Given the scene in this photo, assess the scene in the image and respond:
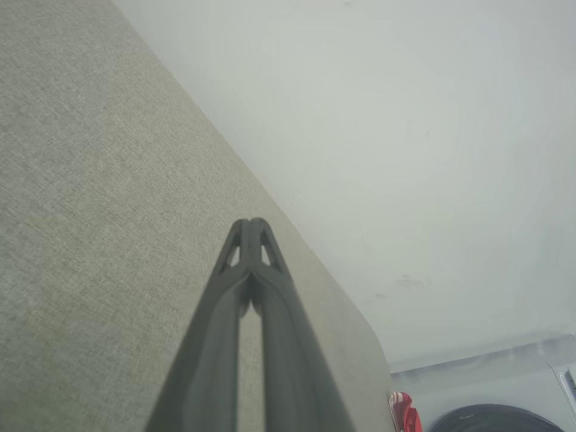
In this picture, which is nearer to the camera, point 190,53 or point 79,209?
point 79,209

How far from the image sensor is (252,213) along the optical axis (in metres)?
0.36

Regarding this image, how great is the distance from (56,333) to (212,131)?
0.30 meters

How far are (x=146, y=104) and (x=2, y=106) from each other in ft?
0.44

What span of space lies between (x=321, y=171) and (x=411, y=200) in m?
0.23

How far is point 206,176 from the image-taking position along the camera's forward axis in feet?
1.01

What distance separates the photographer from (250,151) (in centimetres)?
62.1

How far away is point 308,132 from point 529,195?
530 millimetres

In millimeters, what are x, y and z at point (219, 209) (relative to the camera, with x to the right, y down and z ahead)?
(-72, -7, 302)

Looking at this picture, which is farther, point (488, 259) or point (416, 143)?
point (488, 259)

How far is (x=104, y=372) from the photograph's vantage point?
148 millimetres

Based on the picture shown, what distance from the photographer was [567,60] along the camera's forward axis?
20.57 inches

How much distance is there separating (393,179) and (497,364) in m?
0.90

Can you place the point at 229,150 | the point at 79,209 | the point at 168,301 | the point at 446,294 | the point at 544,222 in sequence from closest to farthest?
the point at 79,209 < the point at 168,301 < the point at 229,150 < the point at 544,222 < the point at 446,294

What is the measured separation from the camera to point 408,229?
0.76 metres

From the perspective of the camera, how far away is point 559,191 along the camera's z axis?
689 millimetres

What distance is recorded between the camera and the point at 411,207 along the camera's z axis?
715mm

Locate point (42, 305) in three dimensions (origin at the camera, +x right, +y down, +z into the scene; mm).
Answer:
(-122, 45, 134)

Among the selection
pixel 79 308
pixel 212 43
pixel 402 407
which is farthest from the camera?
pixel 402 407

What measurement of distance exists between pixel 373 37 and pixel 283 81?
16.7cm

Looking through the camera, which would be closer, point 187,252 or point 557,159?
point 187,252

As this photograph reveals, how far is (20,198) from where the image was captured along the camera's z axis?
0.14m

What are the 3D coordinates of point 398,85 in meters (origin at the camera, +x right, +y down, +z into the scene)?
(0.202, -0.239, 0.546)
